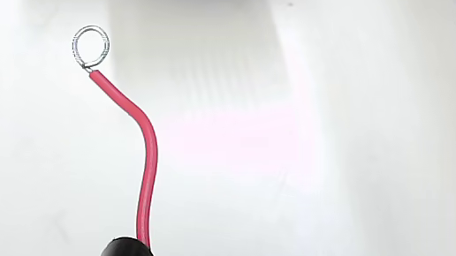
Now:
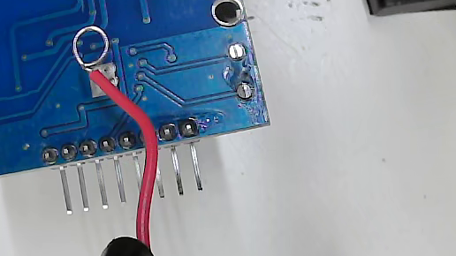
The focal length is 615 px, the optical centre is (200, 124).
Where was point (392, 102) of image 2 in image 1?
[396, 16]
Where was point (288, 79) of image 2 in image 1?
out of view
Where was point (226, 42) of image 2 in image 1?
out of view
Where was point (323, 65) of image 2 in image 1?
out of view
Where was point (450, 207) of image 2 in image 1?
[446, 82]
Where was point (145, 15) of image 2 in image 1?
out of view
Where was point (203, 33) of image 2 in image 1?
out of view
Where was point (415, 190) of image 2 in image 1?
[419, 69]
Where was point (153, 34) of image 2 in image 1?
out of view
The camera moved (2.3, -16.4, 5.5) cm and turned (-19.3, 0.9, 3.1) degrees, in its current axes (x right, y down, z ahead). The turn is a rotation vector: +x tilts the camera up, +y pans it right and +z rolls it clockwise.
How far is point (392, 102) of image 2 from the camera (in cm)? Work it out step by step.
Match in image 1: (396, 16)
Lens distortion: too large to triangulate
Estimated depth ~ 23.3 cm
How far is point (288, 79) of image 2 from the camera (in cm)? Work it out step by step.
Match in image 1: out of view, so can't triangulate
Estimated depth ~ 23.7 cm
